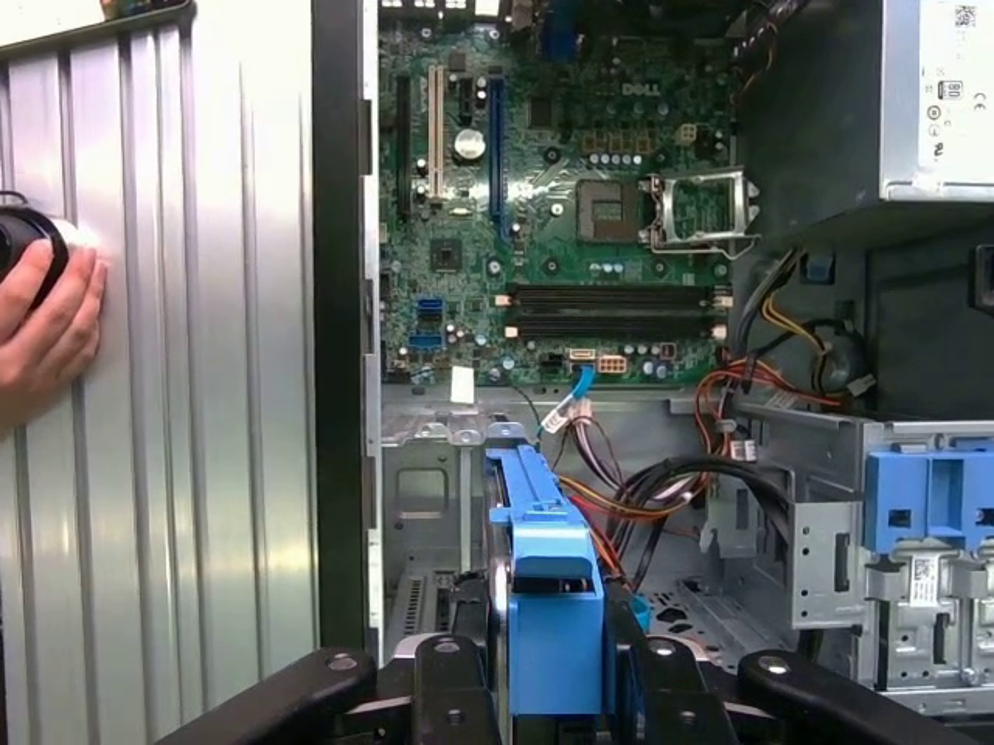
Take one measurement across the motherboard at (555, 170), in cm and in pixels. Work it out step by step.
Actual size ≈ 22.2 cm
Edge pixels: (554, 382), (557, 53)
Size in the image = √((557 - 554)² + (382 - 53)²) = 329 px
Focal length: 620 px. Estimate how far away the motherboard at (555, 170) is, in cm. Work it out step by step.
Depth = focal length × actual size / size in the image = 620 × 22.2 / 329 = 41.8 cm
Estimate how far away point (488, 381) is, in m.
0.418
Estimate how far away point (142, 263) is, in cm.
41.7
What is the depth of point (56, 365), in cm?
39.2
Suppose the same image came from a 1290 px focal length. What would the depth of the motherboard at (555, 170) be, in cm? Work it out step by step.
Depth = focal length × actual size / size in the image = 1290 × 22.2 / 329 = 87.0 cm
